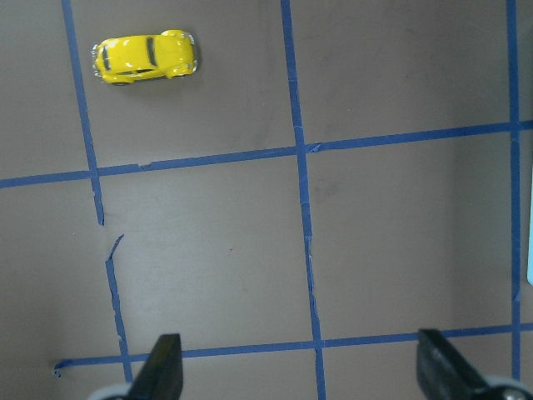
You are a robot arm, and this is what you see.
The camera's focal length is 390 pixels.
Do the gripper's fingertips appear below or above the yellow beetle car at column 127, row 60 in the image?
below
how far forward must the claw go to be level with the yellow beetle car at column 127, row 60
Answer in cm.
26.7 centimetres
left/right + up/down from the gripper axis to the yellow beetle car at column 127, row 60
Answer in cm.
16.1 centimetres left / 17.6 centimetres up
